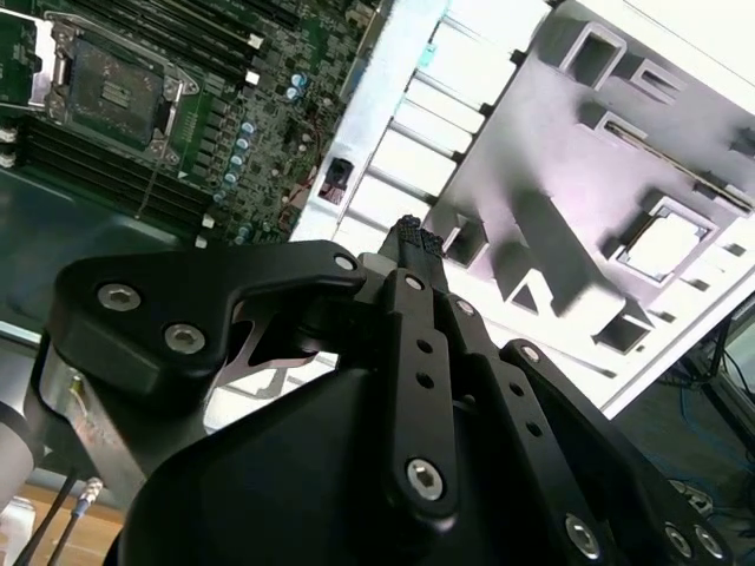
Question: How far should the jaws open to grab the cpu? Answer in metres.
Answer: Approximately 0.06 m.

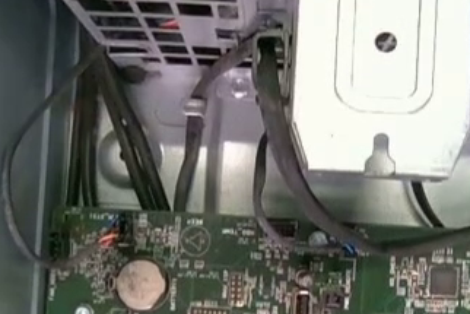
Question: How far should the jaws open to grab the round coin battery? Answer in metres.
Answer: Approximately 0.02 m.

